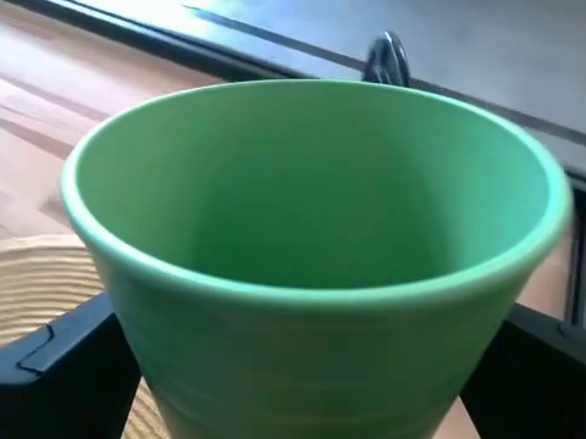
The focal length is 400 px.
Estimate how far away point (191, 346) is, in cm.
5.5
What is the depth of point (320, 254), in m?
0.12
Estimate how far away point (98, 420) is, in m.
0.07
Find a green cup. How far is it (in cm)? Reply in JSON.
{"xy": [320, 220], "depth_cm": 11.6}
